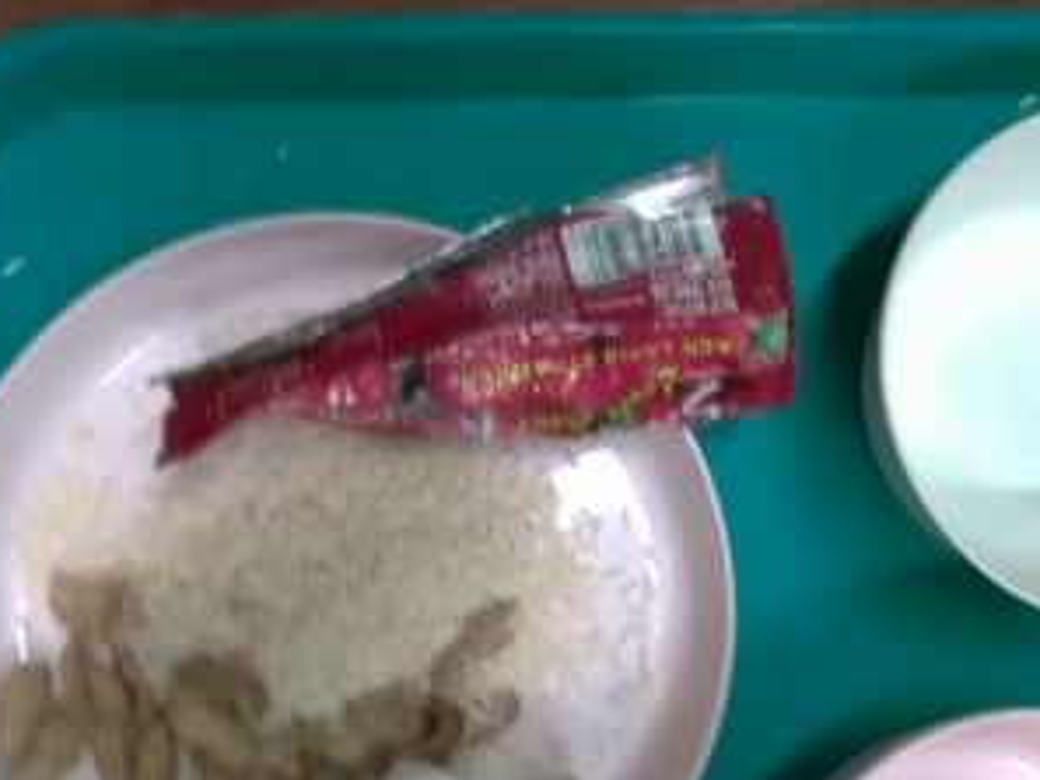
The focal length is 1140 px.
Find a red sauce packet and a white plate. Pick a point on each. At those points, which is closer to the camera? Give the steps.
Red sauce packet: at (597, 320), depth ≈ 24.0 cm
White plate: at (54, 459), depth ≈ 27.0 cm
Compare the depths: 24.0 < 27.0
Closer: red sauce packet
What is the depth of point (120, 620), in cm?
26.6
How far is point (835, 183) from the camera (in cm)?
29.4
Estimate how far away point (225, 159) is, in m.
0.281
